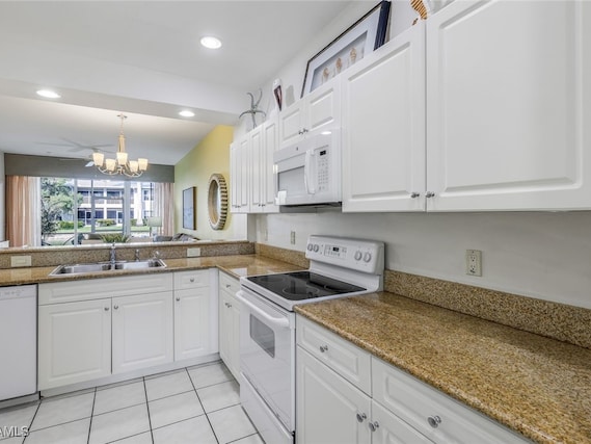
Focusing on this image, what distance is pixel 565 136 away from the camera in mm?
817

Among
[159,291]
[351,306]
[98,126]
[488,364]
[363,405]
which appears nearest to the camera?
[488,364]

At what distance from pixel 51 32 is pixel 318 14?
1.92 m

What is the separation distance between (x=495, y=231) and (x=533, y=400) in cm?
70

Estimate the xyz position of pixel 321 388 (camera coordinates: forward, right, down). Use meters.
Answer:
(1.33, 0.11, 0.70)

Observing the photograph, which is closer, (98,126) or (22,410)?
(22,410)

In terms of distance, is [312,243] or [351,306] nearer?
[351,306]

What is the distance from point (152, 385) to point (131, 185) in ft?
22.6

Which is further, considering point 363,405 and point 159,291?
point 159,291

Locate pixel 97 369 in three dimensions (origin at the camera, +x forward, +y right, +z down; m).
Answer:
(2.32, -1.48, 1.10)

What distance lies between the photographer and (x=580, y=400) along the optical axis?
0.75 m

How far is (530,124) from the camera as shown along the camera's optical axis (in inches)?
35.1

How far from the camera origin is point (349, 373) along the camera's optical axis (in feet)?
3.87

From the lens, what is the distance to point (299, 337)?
4.89 ft

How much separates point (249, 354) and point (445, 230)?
137 cm

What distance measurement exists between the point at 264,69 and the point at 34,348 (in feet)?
9.20

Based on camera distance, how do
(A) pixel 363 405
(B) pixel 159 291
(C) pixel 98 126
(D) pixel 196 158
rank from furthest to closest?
(D) pixel 196 158 > (C) pixel 98 126 > (B) pixel 159 291 > (A) pixel 363 405

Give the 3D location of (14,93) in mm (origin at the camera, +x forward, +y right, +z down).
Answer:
(2557, -2318, -1060)

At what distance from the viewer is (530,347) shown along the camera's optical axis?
1045 mm

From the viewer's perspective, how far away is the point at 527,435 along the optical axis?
0.66 m

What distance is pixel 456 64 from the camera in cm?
108

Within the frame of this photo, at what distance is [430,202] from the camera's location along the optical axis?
118cm

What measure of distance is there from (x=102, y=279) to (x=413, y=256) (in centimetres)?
217
